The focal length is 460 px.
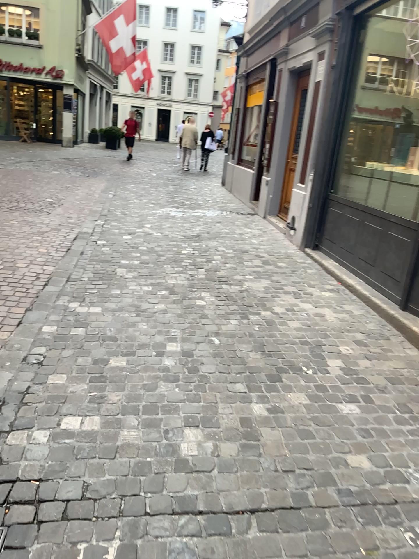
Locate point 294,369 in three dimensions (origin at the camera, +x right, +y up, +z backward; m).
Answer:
(0.54, -0.60, -2.91)

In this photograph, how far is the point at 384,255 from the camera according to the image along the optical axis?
408 centimetres

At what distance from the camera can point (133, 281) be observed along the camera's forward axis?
4.22m

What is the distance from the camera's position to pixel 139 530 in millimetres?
1669

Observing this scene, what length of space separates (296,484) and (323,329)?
1739 mm

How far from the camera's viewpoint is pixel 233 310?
12.4 feet

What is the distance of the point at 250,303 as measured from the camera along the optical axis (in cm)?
393

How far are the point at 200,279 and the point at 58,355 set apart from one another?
1847 millimetres

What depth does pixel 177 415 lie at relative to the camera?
7.70 feet

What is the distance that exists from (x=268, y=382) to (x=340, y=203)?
272cm

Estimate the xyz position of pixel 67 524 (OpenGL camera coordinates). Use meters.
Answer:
(-0.50, -0.90, -1.66)

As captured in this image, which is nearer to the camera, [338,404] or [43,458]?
[43,458]

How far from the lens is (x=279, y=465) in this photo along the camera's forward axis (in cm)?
204

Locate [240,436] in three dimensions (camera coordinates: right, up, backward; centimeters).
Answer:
(15, -78, -222)

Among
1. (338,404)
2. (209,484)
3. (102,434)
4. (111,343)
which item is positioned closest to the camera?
(209,484)

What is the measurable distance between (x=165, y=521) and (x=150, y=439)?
474mm

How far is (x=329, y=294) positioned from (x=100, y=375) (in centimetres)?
241

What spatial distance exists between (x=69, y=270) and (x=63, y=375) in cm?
189

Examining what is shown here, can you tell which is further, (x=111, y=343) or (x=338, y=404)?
(x=111, y=343)

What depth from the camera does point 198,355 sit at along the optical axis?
298 centimetres

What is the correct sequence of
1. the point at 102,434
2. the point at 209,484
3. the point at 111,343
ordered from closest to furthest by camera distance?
the point at 209,484 → the point at 102,434 → the point at 111,343

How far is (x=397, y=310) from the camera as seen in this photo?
386 centimetres

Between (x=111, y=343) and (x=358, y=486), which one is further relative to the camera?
(x=111, y=343)
